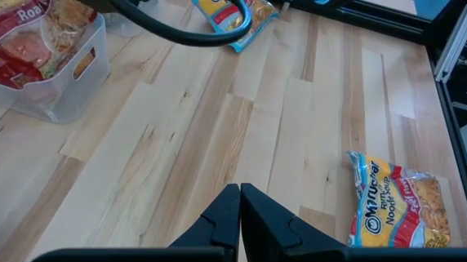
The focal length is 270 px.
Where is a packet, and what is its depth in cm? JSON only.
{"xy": [401, 216], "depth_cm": 30.0}
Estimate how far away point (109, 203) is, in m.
0.298
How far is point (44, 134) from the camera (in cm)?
33.3
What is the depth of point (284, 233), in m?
0.065
